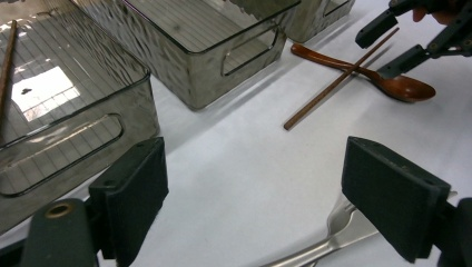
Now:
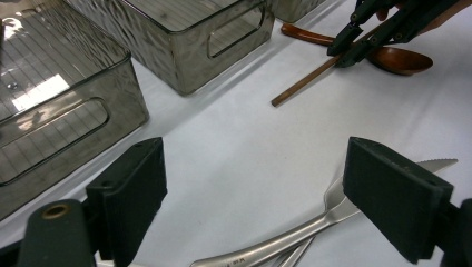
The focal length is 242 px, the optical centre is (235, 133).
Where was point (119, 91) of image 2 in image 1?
[135, 107]
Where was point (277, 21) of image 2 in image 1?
[288, 41]
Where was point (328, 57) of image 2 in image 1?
[335, 79]
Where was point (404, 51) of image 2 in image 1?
[409, 79]
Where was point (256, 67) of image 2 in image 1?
[266, 85]
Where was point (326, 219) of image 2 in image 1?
[330, 244]
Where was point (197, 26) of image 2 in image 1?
[215, 47]
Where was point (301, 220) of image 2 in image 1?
[304, 244]
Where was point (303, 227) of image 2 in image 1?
[306, 251]
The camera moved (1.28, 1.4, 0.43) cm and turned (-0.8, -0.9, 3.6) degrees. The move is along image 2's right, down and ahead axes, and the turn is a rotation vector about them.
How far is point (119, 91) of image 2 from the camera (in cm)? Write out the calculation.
Match in image 1: (135, 107)
Lens distortion: small
Without the rotation = (135, 107) rotated by (0.8, 0.9, -3.6) degrees = (138, 110)
Parallax in x = 138 - 119 = 19 px
Pixels from centre = 138 - 235 = -97 px
Depth = (focal length × move right - pixels from centre × move ahead) / parallax = (242 × 1.28 - (-97) × 0.43) / 19 = (309.76 - (-41.71)) / 19 = 351.47 / 19 = 18.5 cm
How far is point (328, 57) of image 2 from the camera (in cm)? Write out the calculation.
Match in image 1: (335, 79)
Lens distortion: small
Without the rotation = (335, 79) rotated by (0.8, 0.9, -3.6) degrees = (336, 69)
Parallax in y = 69 - 57 = 12 px
Pixels from centre = 69 - 133 = -64 px
Depth = (focal length × move down - pixels from centre × move ahead) / parallax = (242 × 1.4 - (-64) × 0.43) / 12 = (338.8 - (-27.52)) / 12 = 366.32 / 12 = 30.5 cm
